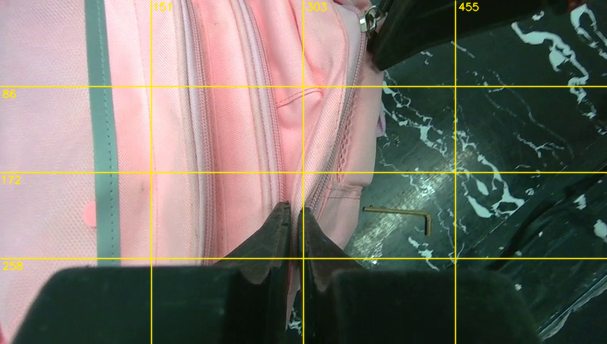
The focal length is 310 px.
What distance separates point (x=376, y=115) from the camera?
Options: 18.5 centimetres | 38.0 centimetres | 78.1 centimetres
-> 18.5 centimetres
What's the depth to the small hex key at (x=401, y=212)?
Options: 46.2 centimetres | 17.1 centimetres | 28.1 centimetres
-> 28.1 centimetres
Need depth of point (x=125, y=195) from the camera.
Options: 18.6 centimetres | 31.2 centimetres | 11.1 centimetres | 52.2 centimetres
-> 18.6 centimetres
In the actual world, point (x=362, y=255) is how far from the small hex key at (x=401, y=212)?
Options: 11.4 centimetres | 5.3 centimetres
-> 5.3 centimetres
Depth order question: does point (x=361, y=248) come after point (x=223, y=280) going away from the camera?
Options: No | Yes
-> Yes
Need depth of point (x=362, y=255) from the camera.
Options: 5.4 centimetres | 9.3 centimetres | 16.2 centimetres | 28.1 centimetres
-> 28.1 centimetres
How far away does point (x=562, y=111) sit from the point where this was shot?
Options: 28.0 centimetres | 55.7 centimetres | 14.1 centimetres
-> 28.0 centimetres
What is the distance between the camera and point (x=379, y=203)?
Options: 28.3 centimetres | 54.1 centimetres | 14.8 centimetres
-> 28.3 centimetres
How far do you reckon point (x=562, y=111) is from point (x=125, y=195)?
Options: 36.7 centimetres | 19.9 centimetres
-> 36.7 centimetres
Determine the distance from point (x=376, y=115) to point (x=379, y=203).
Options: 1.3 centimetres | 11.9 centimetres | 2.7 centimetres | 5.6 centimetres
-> 11.9 centimetres
